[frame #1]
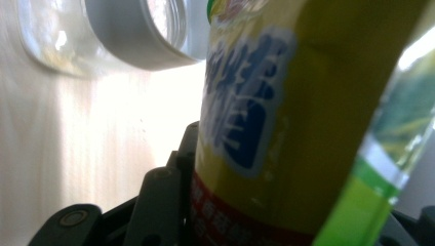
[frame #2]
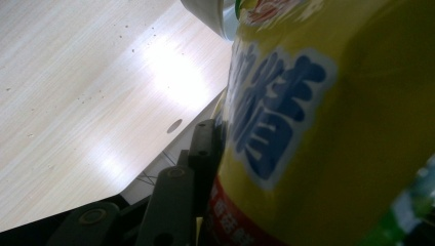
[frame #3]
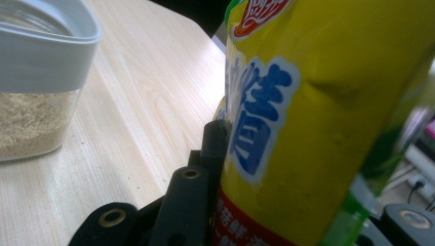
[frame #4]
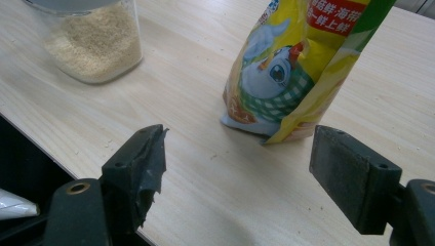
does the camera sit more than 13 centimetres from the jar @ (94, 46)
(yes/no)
yes

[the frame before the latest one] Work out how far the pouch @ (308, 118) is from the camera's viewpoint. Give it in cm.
4.8 centimetres

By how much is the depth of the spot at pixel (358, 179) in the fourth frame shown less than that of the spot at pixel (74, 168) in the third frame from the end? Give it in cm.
22.5 centimetres

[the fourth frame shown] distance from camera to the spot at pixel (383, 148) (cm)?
19.9 centimetres

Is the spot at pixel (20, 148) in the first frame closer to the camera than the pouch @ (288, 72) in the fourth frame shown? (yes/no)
no

